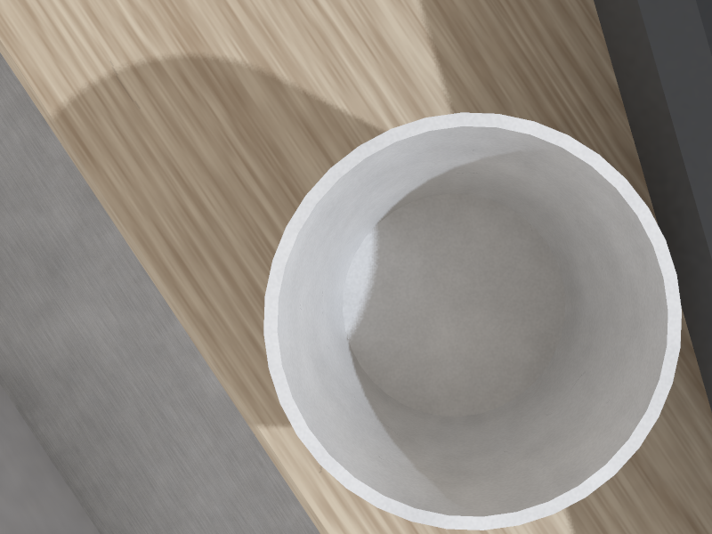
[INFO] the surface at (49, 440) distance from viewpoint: 57.9 inches
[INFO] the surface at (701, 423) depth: 23.1 inches
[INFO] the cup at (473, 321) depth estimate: 22.9 inches
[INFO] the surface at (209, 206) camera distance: 23.1 inches
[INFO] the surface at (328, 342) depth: 21.8 inches
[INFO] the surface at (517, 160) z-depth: 20.5 inches
